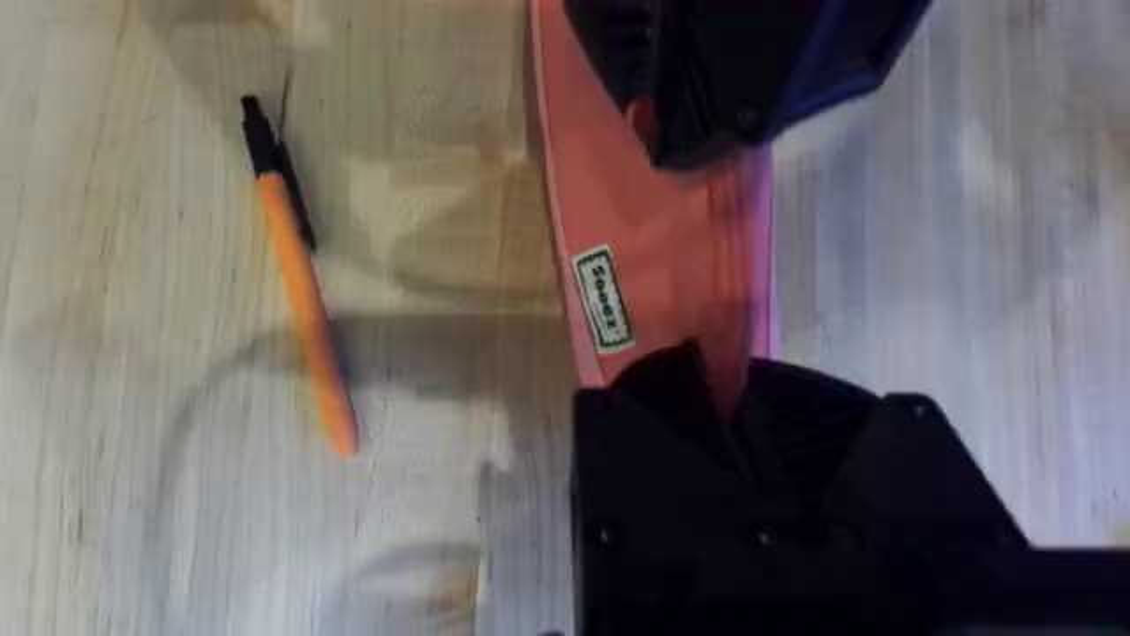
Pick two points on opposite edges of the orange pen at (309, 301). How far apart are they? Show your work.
Physical span ≈ 14.5 cm
Opposite edges: (253, 98), (351, 454)
Span in pixels = √((351 − 253)² + (454 − 98)²) = 369 px
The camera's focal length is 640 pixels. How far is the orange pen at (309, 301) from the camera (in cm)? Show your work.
Depth = focal length × physical span / span in pixels = 640 × 14.5 / 369 = 25.1 cm
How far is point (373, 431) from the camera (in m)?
0.251
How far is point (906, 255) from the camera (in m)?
0.284
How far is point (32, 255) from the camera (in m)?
0.245
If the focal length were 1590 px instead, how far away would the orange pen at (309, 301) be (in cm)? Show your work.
Depth = focal length × physical span / span in pixels = 1590 × 14.5 / 369 = 62.5 cm
